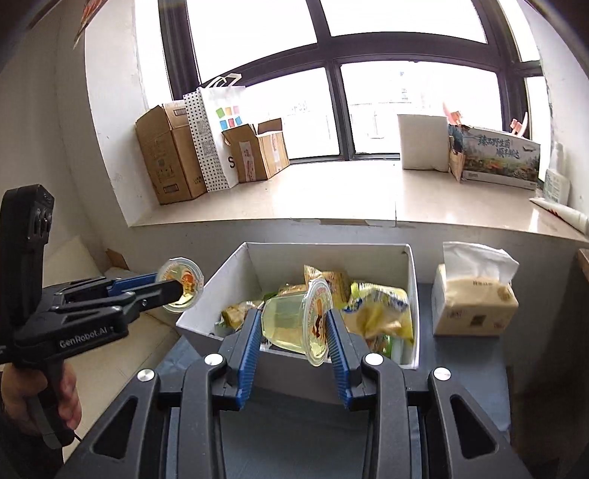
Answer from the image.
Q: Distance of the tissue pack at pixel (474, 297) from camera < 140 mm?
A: no
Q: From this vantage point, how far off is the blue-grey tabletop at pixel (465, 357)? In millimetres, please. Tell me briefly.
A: Looks like 240 mm.
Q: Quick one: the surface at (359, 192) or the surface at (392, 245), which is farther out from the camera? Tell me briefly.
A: Probably the surface at (359, 192).
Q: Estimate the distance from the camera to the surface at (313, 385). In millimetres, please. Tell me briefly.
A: 221 mm or so.
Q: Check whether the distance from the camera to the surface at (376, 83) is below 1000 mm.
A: yes
